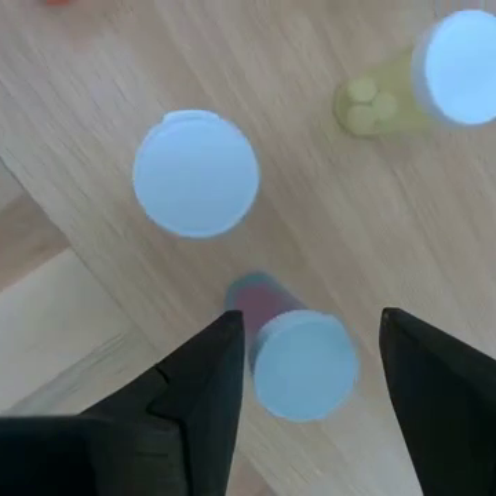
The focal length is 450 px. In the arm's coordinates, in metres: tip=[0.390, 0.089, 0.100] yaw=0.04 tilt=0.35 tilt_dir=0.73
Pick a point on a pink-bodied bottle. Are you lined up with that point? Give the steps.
Pink-bodied bottle: at (303, 361)
Where the gripper would land: (312, 330)
Error right in the image ≈ -0.004 m
Error up in the image ≈ -0.006 m
Image right, in the arm's axes = (cos(yaw), sin(yaw)) = (cos(0.04), sin(0.04)) = (0.999, 0.040)
Image up, in the arm's axes = (-sin(yaw), cos(yaw)) = (-0.040, 0.999)
Move = error right × image right + error up × image up = -0.004 × (0.999, 0.040) + (-0.006) × (-0.040, 0.999) = (-0.004, -0.006) m
Target = tip + move = (0.390, 0.089) + (-0.004, -0.006) = (0.386, 0.083) m
Length of the move = √((-0.004)² + (-0.006)²) = 0.007 m
Lined up (within 0.02 m)? 0.007 < 0.02, so yes
